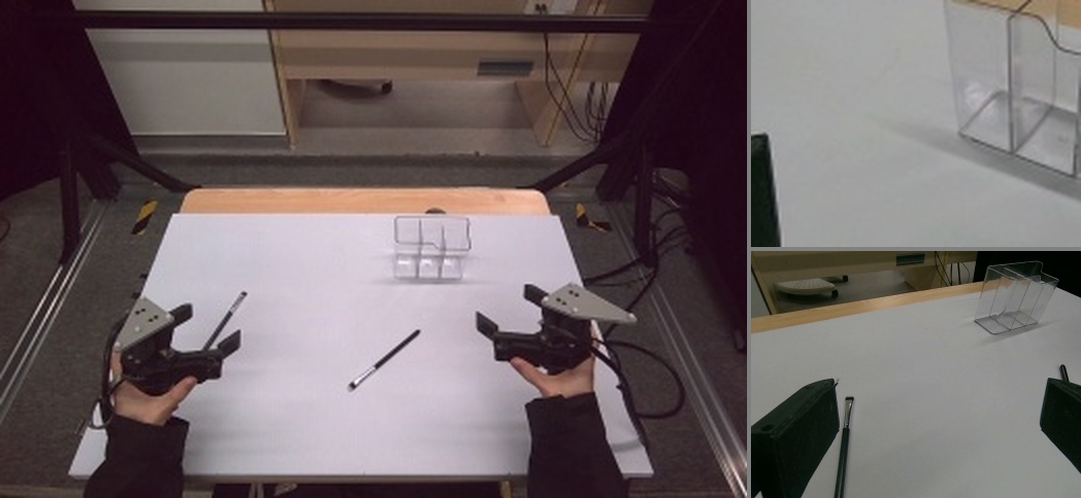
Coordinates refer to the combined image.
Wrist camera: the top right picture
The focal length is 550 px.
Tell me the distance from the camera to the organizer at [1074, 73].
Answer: Around 26.6 cm.
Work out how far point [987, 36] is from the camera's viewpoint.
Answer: The depth is 29.0 cm.
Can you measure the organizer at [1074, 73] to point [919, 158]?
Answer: About 11.7 cm.
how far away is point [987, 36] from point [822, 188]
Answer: 13.3 cm
